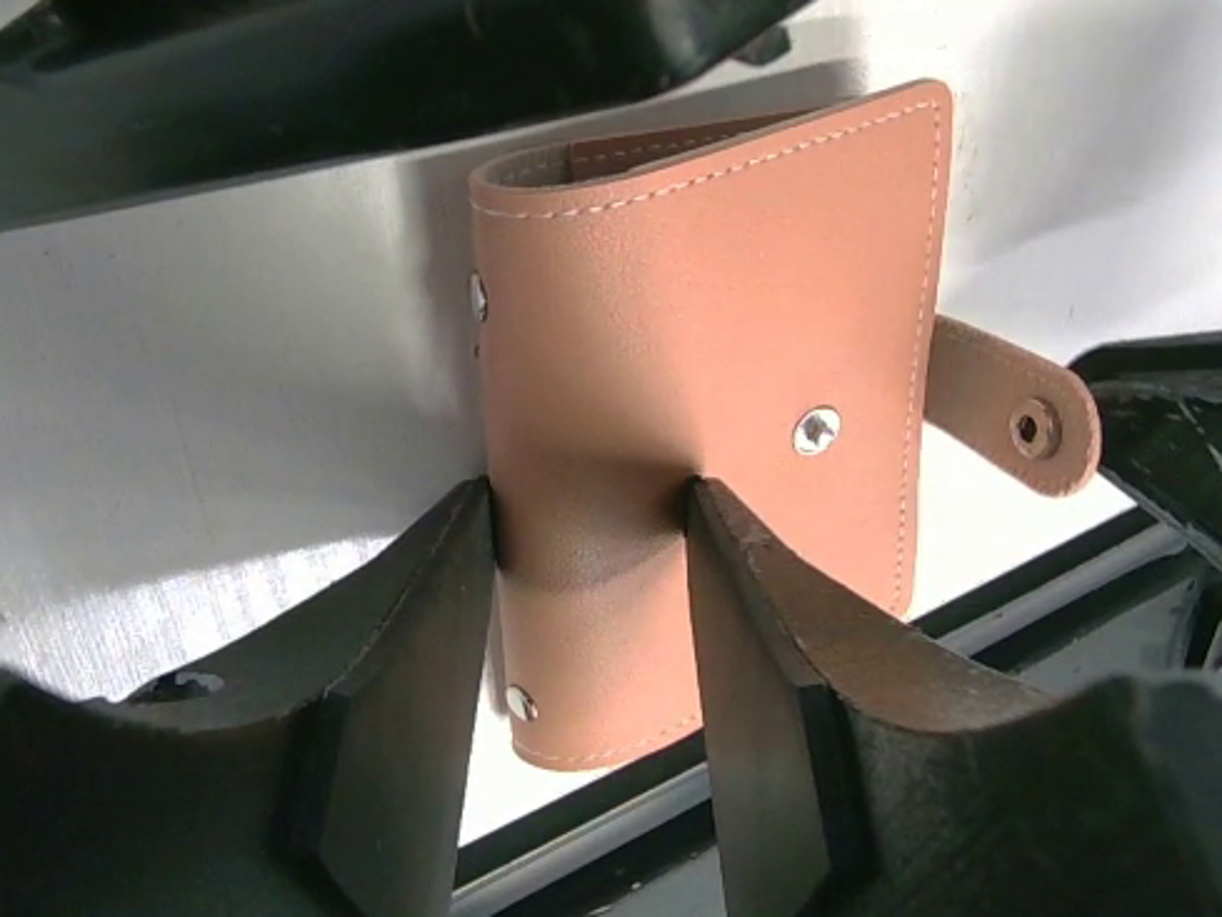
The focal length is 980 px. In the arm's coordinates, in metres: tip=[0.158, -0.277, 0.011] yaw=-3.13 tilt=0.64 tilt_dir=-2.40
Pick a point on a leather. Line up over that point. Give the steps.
Leather: at (700, 283)
Spot straight below the gripper: (585, 498)
Error right in the picture ~ 0.012 m
Error up in the picture ~ 0.036 m
Picture right, in the arm's axes = (cos(yaw), sin(yaw)) = (cos(-3.13), sin(-3.13)) = (-1.000, -0.012)
Picture up, in the arm's axes = (-sin(yaw), cos(yaw)) = (0.012, -1.000)
Move = error right * picture right + error up * picture up = 0.012 * (-1.000, -0.012) + 0.036 * (0.012, -1.000) = (-0.012, -0.036) m
New position = tip + move = (0.158, -0.277) + (-0.012, -0.036) = (0.146, -0.313) m
Length of the move = sqrt((-0.012)**2 + (-0.036)**2) = 0.038 m
Lined up already (within 0.02 m)? 0.038 >= 0.02, so no
